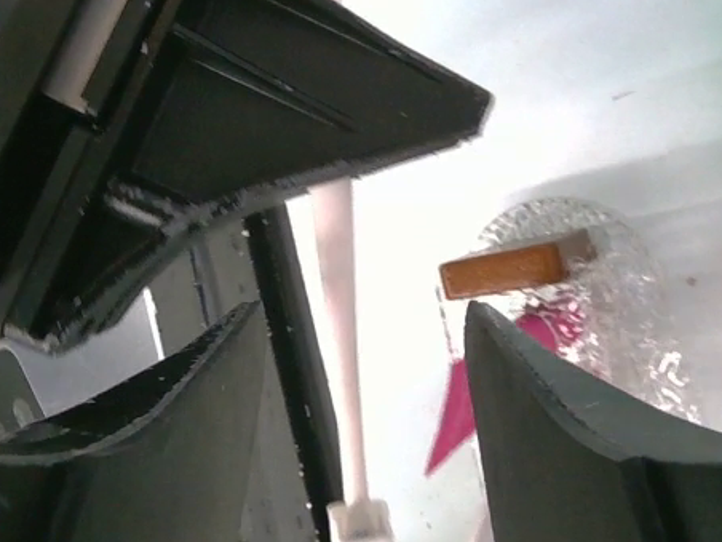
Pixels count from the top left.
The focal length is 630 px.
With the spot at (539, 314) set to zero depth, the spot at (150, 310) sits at 24.3 cm.
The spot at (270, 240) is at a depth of 47.1 cm.
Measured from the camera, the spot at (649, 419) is 7.9 cm away.
